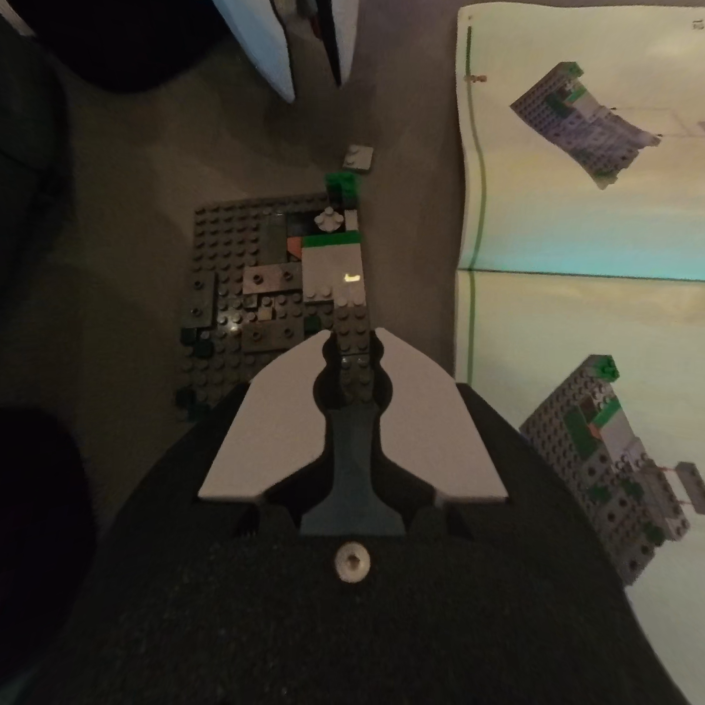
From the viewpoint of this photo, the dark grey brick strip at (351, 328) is 5.9 inches away.
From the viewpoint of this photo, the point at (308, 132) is 7.5 inches away.
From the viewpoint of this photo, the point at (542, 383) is 5.8 inches away.
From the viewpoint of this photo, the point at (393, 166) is 7.1 inches away.
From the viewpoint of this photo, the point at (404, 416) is 3.2 inches away.
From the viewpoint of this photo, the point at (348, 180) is 6.4 inches away.
